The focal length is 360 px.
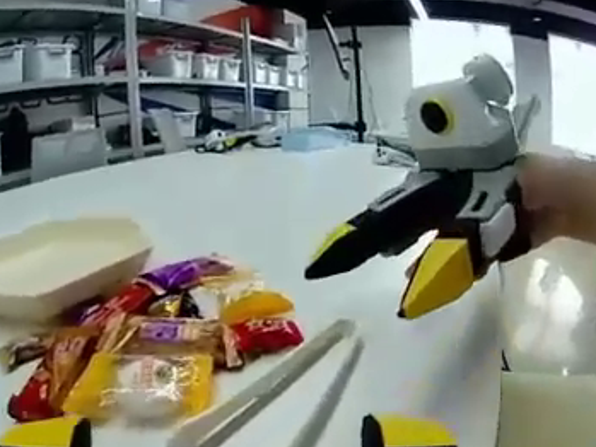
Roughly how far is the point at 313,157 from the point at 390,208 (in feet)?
3.141

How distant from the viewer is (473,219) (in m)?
0.191

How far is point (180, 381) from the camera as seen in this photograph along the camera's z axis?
0.523 ft

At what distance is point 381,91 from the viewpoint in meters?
4.953

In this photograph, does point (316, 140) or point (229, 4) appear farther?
point (229, 4)

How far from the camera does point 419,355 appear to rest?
0.683ft

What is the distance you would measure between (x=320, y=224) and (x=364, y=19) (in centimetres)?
554.0

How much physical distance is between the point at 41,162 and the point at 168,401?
2005mm

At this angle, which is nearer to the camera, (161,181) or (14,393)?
(14,393)

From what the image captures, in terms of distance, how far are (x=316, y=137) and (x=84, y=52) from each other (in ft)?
7.346

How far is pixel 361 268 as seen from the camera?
33.4cm

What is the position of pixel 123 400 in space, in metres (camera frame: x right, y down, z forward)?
(-0.080, 0.084, 0.141)

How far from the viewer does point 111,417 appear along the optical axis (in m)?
0.141

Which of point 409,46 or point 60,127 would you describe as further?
point 409,46

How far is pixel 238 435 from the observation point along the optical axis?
144 millimetres

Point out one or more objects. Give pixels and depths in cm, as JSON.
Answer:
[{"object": "empty cream tray", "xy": [52, 265], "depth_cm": 30.4}]

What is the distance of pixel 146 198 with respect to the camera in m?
0.607

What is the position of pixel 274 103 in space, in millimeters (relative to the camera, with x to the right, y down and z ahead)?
(-246, -1473, 4246)
